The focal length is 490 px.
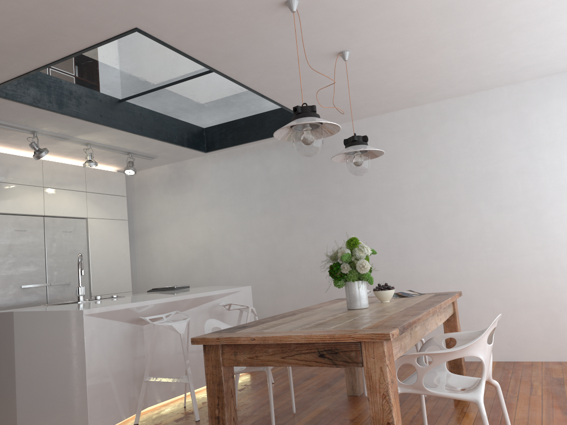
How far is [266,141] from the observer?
5.73 m

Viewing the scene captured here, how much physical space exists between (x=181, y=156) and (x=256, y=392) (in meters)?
3.09

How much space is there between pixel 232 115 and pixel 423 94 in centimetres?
216

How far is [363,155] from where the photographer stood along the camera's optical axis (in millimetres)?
3347

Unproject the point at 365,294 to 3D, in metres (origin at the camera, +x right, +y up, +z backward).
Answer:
(0.49, -0.49, -2.95)

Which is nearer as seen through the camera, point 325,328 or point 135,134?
point 325,328

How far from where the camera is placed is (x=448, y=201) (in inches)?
186

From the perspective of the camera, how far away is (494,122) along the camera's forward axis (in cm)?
458

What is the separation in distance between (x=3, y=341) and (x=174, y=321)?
1.15 meters

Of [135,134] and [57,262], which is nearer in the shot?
[135,134]

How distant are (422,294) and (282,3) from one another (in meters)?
2.21

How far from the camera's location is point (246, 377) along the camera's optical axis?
481cm

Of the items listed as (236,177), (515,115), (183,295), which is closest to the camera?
(183,295)

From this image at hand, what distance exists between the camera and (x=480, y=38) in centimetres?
349

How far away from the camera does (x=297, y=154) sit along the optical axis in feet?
18.1

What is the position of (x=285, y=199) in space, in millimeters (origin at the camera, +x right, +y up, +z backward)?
(22, 147, -5564)

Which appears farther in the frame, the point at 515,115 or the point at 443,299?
the point at 515,115

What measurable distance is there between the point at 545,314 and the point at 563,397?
3.92 feet

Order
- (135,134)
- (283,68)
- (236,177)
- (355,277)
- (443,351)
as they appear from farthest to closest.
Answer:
(236,177) > (135,134) > (283,68) > (355,277) > (443,351)

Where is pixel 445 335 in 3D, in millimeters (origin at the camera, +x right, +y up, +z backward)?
(872, -664, -2645)

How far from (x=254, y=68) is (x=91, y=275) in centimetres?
341

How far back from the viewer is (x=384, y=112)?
5.05 meters

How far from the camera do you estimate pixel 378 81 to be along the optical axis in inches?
163
